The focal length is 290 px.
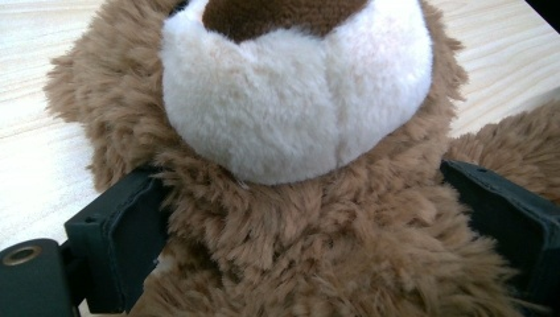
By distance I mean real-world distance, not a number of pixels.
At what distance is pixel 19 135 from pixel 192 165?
123 millimetres

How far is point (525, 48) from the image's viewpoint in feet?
0.884

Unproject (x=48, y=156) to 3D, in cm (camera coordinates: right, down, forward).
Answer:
(-11.4, -0.1, 14.0)

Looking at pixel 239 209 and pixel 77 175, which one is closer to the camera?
pixel 239 209

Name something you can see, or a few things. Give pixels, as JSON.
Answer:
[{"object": "white muzzle", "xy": [297, 126]}]

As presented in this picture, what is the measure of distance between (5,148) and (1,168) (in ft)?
0.034

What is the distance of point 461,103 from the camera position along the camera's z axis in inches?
8.62

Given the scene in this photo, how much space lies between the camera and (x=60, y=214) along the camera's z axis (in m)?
0.131

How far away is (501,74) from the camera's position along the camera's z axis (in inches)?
9.64

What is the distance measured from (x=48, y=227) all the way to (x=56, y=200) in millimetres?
13

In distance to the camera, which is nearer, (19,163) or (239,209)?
(239,209)

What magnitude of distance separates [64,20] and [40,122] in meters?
0.072

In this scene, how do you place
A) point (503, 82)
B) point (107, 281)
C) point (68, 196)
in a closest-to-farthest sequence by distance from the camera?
point (107, 281)
point (68, 196)
point (503, 82)

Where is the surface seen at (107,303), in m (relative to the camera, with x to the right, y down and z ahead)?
(-0.039, 0.033, 0.064)

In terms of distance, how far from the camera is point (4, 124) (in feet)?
0.465

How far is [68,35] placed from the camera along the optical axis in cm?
17.0

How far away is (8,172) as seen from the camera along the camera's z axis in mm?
134

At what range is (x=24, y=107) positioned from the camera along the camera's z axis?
0.147 metres
